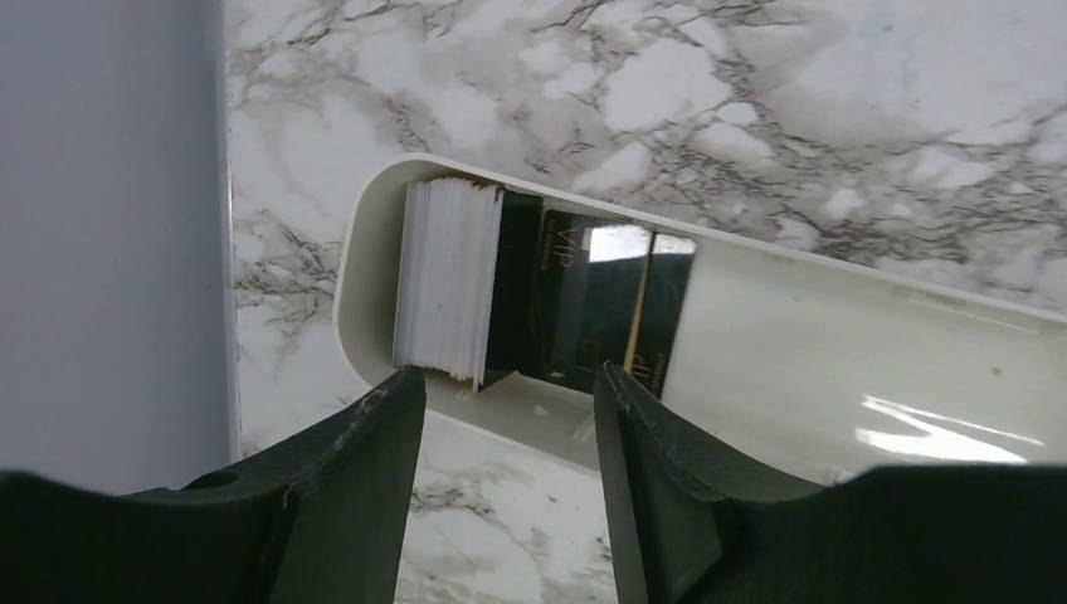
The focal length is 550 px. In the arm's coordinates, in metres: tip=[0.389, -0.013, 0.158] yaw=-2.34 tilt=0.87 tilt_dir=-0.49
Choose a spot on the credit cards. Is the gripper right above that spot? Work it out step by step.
Credit cards: at (585, 296)
Where the gripper would land: (600, 335)
Error right in the picture ≈ -0.007 m
Error up in the picture ≈ 0.018 m
Picture right, in the arm's axes = (cos(yaw), sin(yaw)) = (cos(-2.34), sin(-2.34)) = (-0.696, -0.718)
Picture up, in the arm's axes = (-sin(yaw), cos(yaw)) = (0.718, -0.696)
Move = error right × picture right + error up × picture up = -0.007 × (-0.696, -0.718) + 0.018 × (0.718, -0.696) = (0.018, -0.008) m
New position = tip + move = (0.389, -0.013) + (0.018, -0.008) = (0.407, -0.021) m
Distance to move = √(0.018² + (-0.008)²) = 0.01970 m
Lined up (within 0.02 m)? 0.01970 < 0.02, so yes
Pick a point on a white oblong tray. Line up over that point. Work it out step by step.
White oblong tray: at (818, 352)
Where the gripper would land: (600, 335)
Error right in the picture ≈ 0.100 m
Error up in the picture ≈ -0.007 m
Picture right, in the arm's axes = (cos(yaw), sin(yaw)) = (cos(-2.34), sin(-2.34)) = (-0.696, -0.718)
Picture up, in the arm's axes = (-sin(yaw), cos(yaw)) = (0.718, -0.696)
Move = error right × picture right + error up × picture up = 0.100 × (-0.696, -0.718) + (-0.007) × (0.718, -0.696) = (-0.075, -0.067) m
New position = tip + move = (0.389, -0.013) + (-0.075, -0.067) = (0.314, -0.080) m
Distance to move = √((-0.075)² + (-0.067)²) = 0.101 m
Already lined up (within 0.02 m)? 0.101 ≥ 0.02, so no
